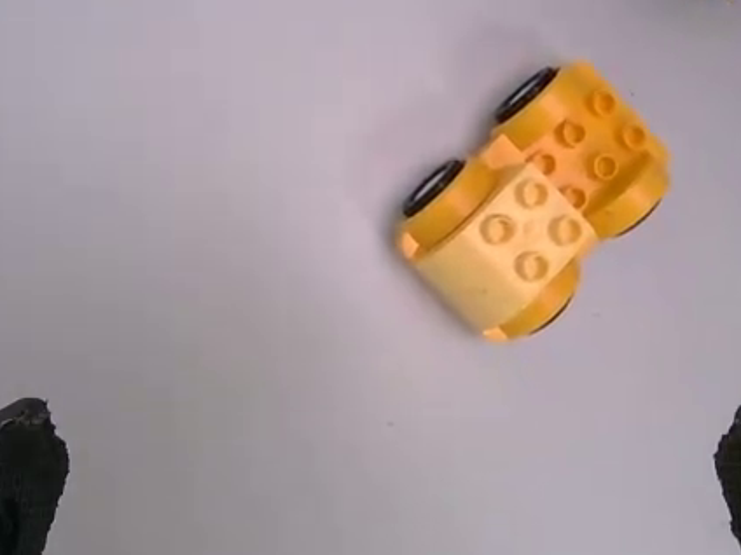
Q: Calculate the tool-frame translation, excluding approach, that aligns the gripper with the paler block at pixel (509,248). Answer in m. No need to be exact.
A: right: 0.04 m, then down: 0.04 m
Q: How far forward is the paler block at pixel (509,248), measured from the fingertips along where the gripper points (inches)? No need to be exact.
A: approx. 4 in
